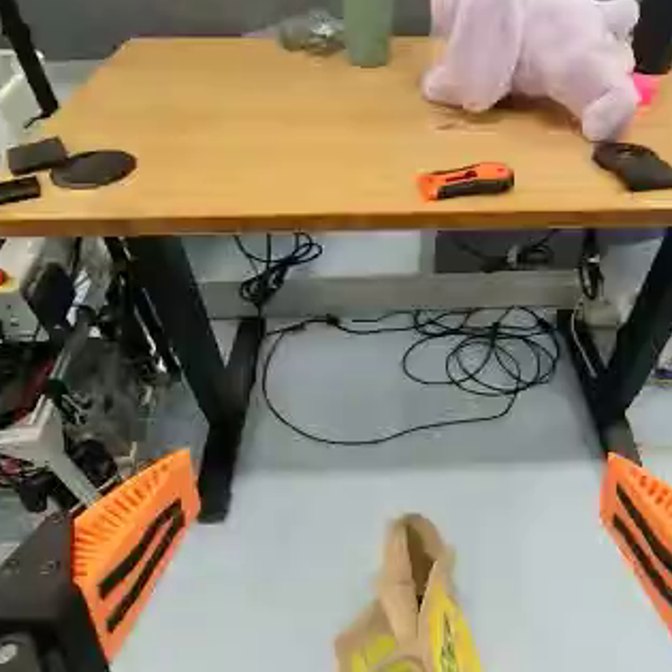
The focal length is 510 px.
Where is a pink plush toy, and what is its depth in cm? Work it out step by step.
Location: (555, 45)
Endpoints: (432, 11), (631, 59)
Size in pixels = √((631 - 432)² + (59 - 11)²) = 205 px
True size ≈ 25.7 cm
Distance from the camera = focal length · true size / size in pixels = 510 · 25.7 / 205 = 63.9 cm
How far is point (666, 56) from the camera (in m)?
0.794
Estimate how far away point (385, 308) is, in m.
1.409
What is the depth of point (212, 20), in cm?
85.5
